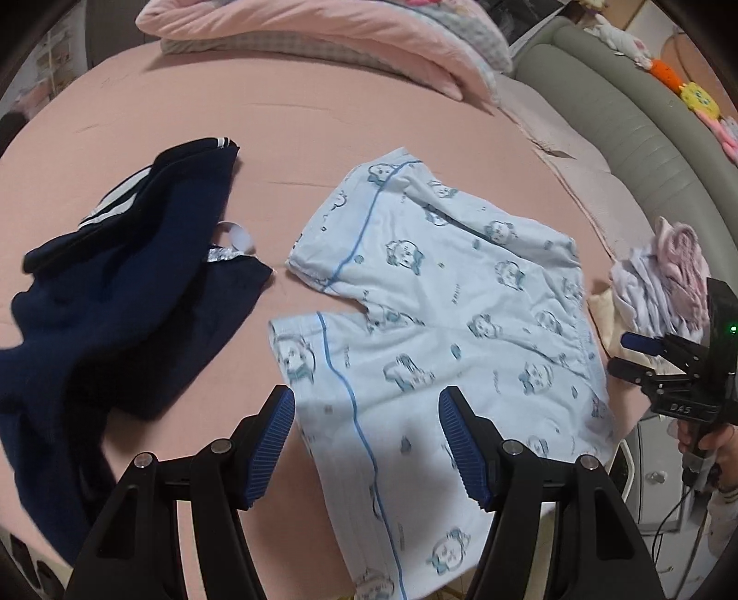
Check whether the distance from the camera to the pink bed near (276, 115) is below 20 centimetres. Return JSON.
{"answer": false}

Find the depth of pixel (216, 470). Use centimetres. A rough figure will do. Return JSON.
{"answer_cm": 6}

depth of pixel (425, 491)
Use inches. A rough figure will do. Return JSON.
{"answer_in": 7}

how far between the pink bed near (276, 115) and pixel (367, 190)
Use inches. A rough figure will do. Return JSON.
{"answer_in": 8}

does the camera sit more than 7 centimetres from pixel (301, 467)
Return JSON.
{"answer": true}

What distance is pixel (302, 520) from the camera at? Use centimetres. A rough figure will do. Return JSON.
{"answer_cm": 15}

